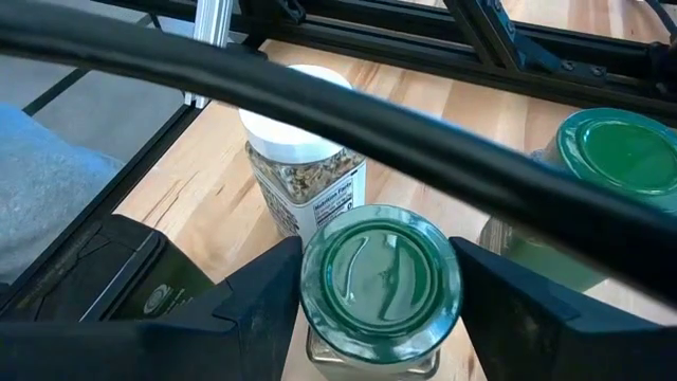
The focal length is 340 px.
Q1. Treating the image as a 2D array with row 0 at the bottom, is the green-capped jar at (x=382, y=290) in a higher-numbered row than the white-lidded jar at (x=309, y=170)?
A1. no

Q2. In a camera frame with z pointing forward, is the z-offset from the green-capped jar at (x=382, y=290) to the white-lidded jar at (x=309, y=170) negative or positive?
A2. positive

